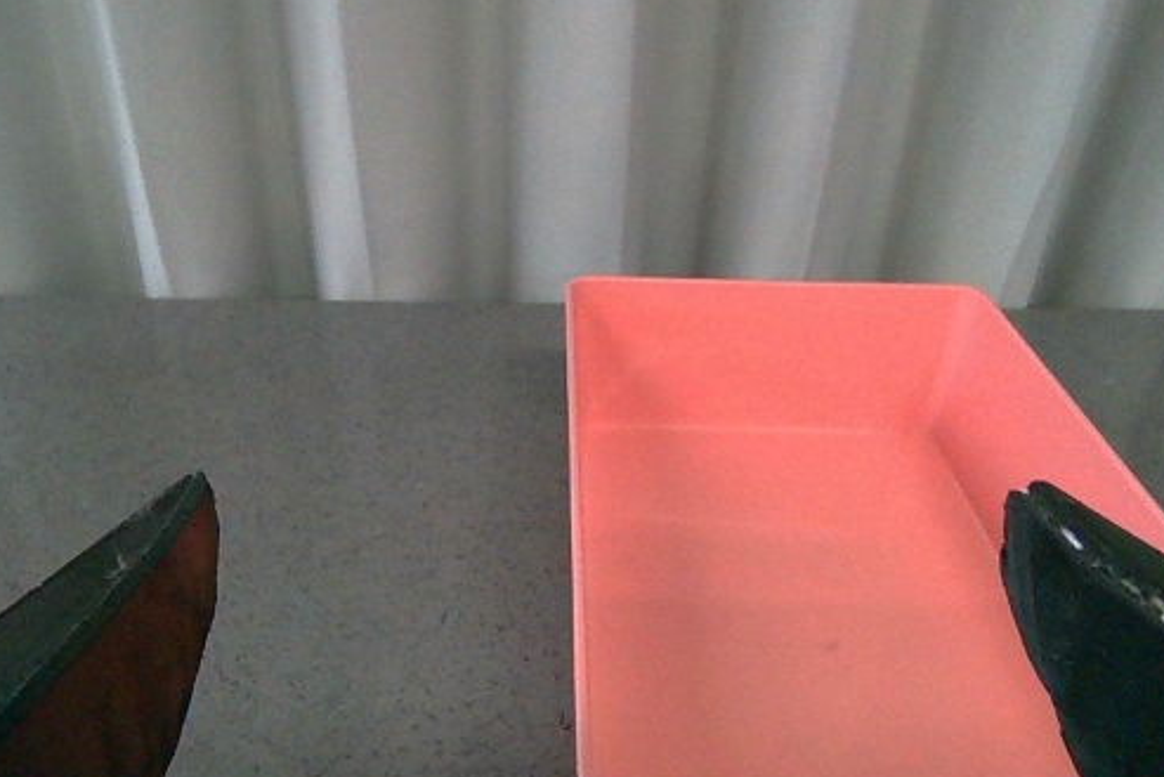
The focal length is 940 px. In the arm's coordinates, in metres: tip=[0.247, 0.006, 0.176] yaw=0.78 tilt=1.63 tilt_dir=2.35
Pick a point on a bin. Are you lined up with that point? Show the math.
Bin: pixel (825, 615)
Going straight down, the gripper lands: below the image
Offset right in the image ≈ 0.136 m
Offset up in the image ≈ 0.261 m
Image right, in the arm's axes = (cos(yaw), sin(yaw)) = (cos(0.78), sin(0.78)) = (0.711, 0.703)
Image up, in the arm's axes = (-sin(yaw), cos(yaw)) = (-0.703, 0.711)
Move = offset right × image right + offset up × image up = 0.136 × (0.711, 0.703) + 0.261 × (-0.703, 0.711) = (-0.087, 0.281) m
Target = tip + move = (0.247, 0.006) + (-0.087, 0.281) = (0.160, 0.287) m
Distance to move = √((-0.087)² + 0.281²) = 0.294 m
Lined up (within 0.02 m)? 0.294 ≥ 0.02, so no
